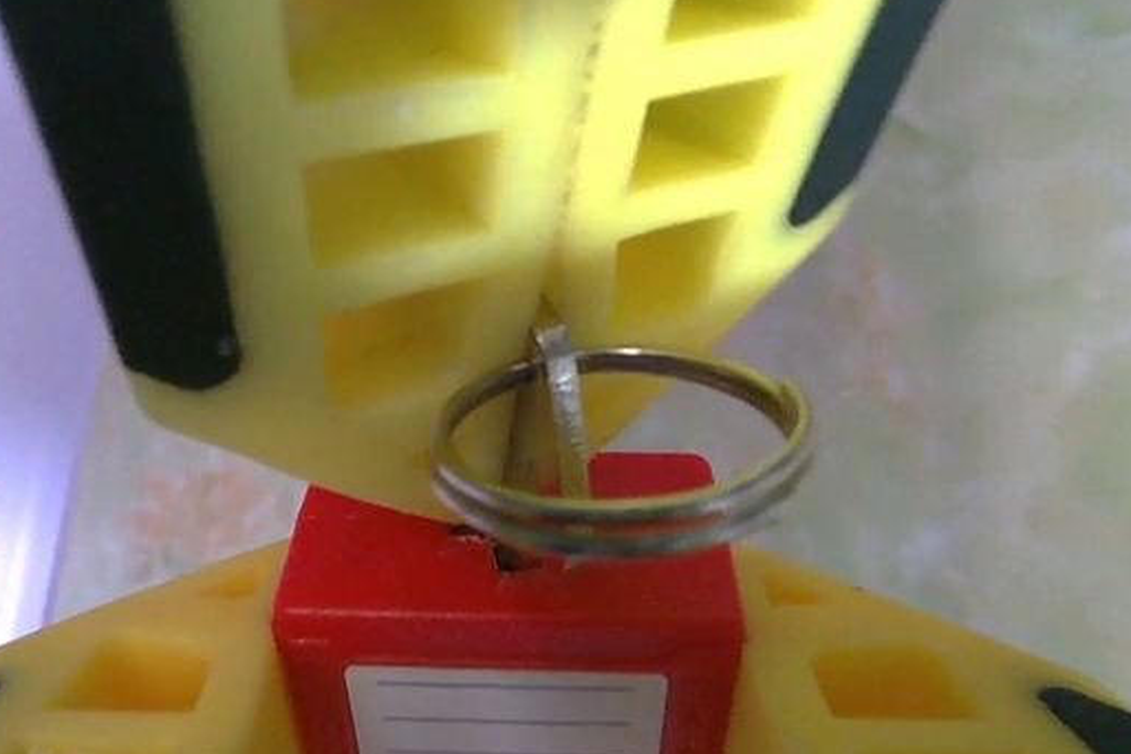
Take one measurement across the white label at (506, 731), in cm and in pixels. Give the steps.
True size ≈ 2.6 cm
Edges: (356, 731), (662, 731)
Size in the image = 662 − 356 = 306 px
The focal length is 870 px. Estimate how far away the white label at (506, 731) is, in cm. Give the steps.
Distance = focal length × true size ÷ size in the image = 870 × 2.6 ÷ 306 = 7.4 cm
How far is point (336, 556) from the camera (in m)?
0.075
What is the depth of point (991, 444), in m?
0.165
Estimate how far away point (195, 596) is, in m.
0.077
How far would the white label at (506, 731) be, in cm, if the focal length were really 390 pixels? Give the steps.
Distance = focal length × true size ÷ size in the image = 390 × 2.6 ÷ 306 = 3.3 cm
